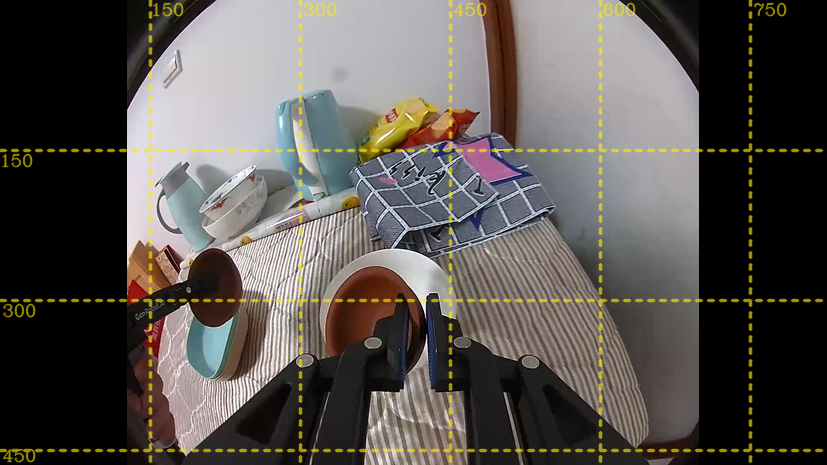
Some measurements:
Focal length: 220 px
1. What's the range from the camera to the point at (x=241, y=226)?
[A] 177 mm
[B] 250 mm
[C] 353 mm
[C]
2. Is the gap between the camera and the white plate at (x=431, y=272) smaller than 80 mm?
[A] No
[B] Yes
[A]
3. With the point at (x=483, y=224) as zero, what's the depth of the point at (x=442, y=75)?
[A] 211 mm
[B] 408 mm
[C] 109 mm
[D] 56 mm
[C]
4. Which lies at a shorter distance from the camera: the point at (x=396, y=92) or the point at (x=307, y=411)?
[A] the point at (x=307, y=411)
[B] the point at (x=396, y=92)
[A]
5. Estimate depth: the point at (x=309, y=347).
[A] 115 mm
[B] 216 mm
[B]
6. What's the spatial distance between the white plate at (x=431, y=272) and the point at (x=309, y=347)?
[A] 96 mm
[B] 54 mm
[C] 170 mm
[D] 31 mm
[C]
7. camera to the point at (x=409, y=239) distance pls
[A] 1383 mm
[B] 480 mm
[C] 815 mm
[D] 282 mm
[D]
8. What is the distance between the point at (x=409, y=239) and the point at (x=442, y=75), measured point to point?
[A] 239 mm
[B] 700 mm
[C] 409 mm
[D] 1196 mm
[C]
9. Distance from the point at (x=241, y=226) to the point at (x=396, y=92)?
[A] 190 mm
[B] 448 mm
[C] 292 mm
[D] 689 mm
[B]
